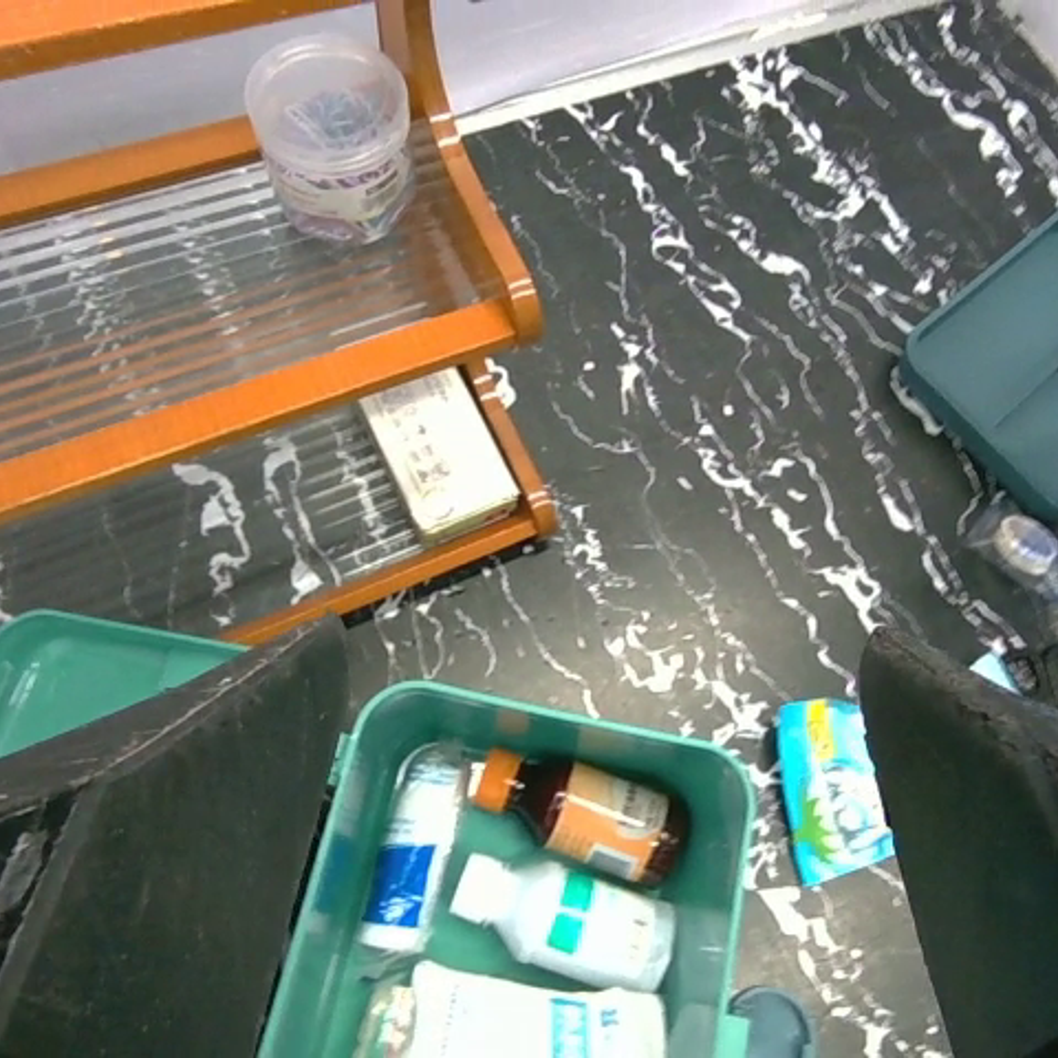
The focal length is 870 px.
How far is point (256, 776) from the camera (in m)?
0.111
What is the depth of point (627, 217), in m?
0.579
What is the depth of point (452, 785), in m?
0.408
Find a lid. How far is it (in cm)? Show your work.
Pixel: (486, 887)
Edge pixels: (474, 923), (497, 861)
Apparent size = √((497 − 474)² + (923 − 861)²) = 66 px
True size ≈ 2.8 cm
Depth = focal length × true size ÷ apparent size = 870 × 2.8 ÷ 66 = 36.9 cm
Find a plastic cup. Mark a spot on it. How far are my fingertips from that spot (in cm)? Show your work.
Where the fingertips would meet: pixel (599, 644), depth ≈ 14.9 cm
Plastic cup: pixel (325, 98), depth ≈ 31.9 cm
Forward = object depth − fingertip depth = 31.9 − 14.9 = 17.0 cm
Right of the fingertips ≈ -10.4 cm
Down from the fingertips ≈ -18.2 cm
Total distance = √(forward² + right² + down²) = √(17.0² + (-10.4)² + (-18.2)²) = 27.0 cm
